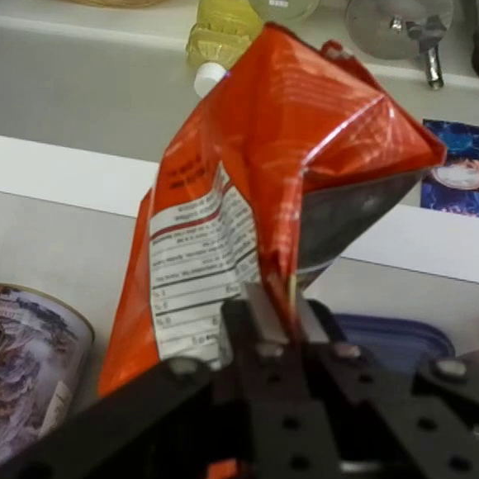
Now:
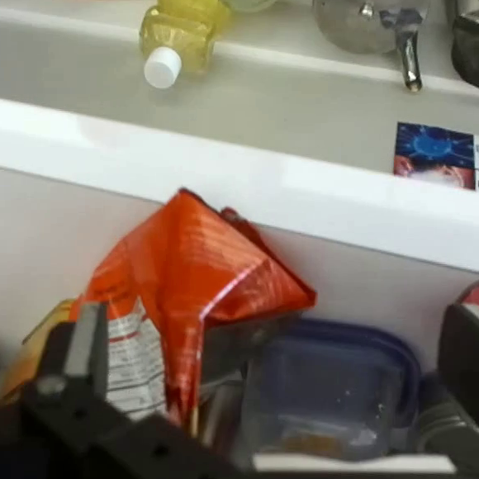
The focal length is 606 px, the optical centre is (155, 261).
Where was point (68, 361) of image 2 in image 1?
on the gripper
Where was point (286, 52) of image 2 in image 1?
hidden
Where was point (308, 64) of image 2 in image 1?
hidden
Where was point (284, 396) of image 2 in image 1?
hidden
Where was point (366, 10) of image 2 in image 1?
[395, 24]
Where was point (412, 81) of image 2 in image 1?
[434, 80]
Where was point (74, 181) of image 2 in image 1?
hidden
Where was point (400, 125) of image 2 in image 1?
[425, 123]
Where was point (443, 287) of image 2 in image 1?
out of view
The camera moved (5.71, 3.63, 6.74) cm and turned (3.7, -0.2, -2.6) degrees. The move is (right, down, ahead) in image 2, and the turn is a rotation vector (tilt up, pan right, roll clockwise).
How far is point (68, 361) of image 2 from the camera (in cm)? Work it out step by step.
In image 1: it moves with the camera, so can't triangulate
Depth: about 12.8 cm
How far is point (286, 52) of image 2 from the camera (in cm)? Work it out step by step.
In image 1: hidden, so can't triangulate
Depth: about 60.9 cm
